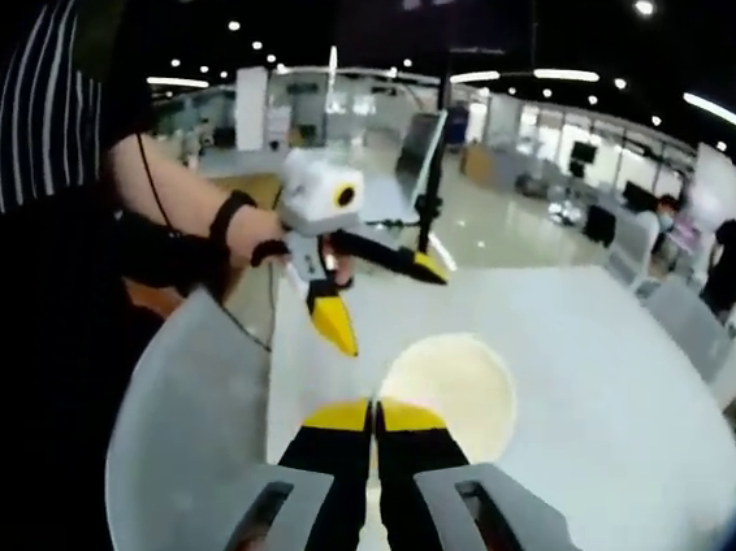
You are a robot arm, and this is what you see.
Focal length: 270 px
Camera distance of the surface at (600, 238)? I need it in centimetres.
About 318.1 cm.

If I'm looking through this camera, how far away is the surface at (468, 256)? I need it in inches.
About 107.2 in.

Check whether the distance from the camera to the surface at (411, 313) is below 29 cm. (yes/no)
No.

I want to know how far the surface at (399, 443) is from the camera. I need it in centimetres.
About 7.8 cm.

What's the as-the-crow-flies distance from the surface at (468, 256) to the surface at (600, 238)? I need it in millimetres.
About 2666 mm.

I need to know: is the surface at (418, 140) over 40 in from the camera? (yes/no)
No.

